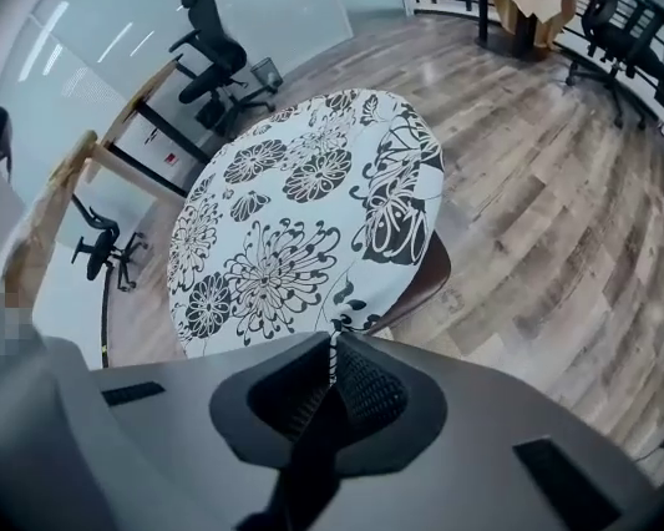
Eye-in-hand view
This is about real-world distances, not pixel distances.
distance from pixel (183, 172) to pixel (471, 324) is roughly 2.460 metres
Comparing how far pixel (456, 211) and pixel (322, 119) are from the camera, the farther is pixel (456, 211).
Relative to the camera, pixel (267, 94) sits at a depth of 1.255 metres.
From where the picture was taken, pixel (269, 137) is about 0.248 metres away.
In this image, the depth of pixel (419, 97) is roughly 0.719 metres.
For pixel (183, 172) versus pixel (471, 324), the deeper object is pixel (183, 172).
